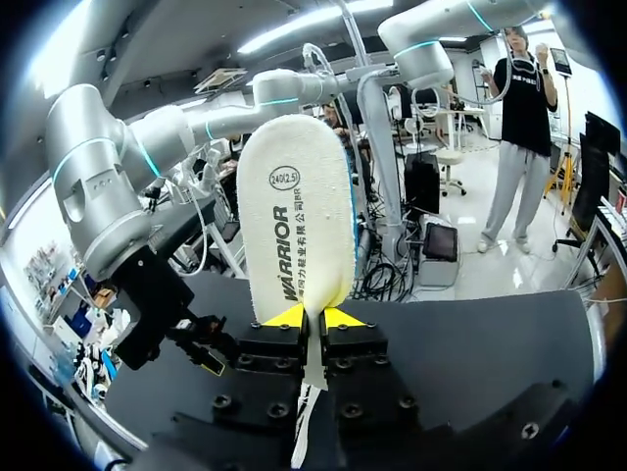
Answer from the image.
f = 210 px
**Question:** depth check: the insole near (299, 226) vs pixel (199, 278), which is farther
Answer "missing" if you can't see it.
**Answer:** Pixel (199, 278)

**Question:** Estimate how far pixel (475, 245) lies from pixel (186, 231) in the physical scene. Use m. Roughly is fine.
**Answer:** 2.13 m

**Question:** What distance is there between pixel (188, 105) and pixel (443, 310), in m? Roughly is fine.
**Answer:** 6.18 m

